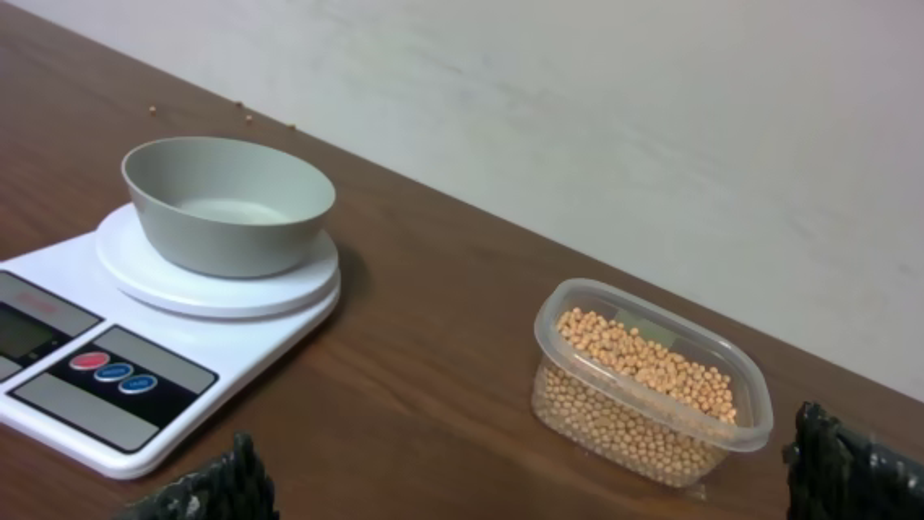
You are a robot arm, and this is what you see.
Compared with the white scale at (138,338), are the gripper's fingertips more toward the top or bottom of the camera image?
Bottom
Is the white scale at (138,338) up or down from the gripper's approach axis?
Down
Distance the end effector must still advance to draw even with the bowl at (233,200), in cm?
About 29.6 centimeters
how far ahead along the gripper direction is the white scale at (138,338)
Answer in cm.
About 16.9 centimeters
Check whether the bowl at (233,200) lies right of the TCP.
No
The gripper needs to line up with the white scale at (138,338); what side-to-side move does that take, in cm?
Left by 20.1 centimeters
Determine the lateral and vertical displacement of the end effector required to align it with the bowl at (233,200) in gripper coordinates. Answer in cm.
Left by 20.5 centimeters, down by 2.7 centimeters
